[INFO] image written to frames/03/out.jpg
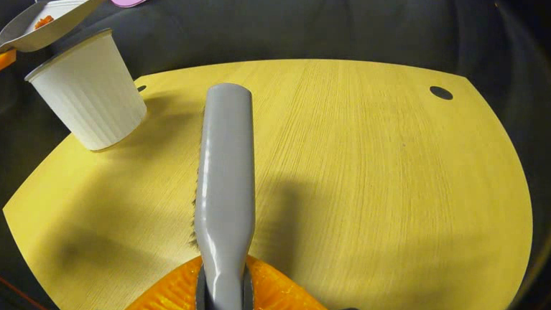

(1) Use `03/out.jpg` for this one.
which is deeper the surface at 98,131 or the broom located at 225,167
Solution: the surface at 98,131
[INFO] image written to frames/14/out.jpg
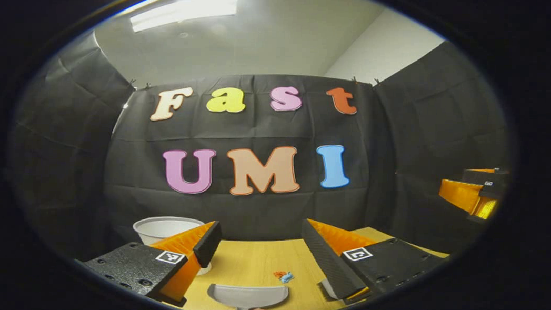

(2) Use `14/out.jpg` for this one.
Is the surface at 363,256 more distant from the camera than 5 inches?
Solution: no
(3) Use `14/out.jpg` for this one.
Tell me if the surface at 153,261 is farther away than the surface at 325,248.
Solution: no
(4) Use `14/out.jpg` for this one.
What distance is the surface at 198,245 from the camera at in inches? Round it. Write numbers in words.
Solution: three inches
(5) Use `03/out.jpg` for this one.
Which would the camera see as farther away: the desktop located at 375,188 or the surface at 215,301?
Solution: the desktop located at 375,188
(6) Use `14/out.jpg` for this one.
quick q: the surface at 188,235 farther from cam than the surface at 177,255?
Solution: yes
